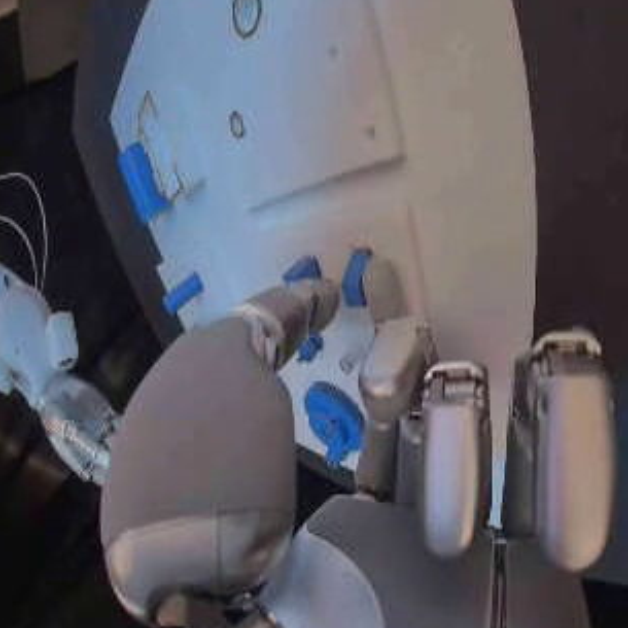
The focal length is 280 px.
Is the spot at pixel (272,159) farther from the camera than the spot at pixel (274,81)? Reply YES or NO.
=> YES.
Looking at this photo, what's the depth of the small blue peg at (357,274)? Measure in millimeters.
=> ~123 millimetres.
Is it the spot at pixel (145,77) or the spot at pixel (384,122) that's farther from the camera?
=> The spot at pixel (145,77).
Camera-to-spot at pixel (439,128) range? Measure in millimeters.
=> ~91 millimetres.
Given the spot at pixel (480,293) and the spot at pixel (149,149), return the one farther from the camera.
=> The spot at pixel (149,149).
